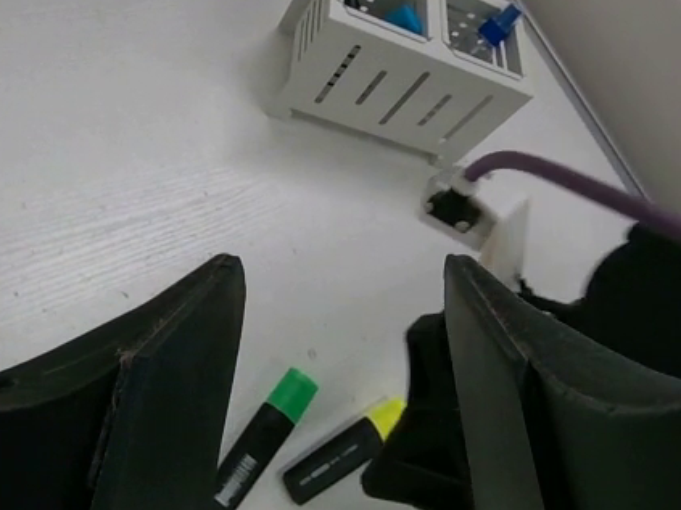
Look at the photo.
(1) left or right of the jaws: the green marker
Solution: left
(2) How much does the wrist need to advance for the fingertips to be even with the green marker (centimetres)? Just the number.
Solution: 7.2
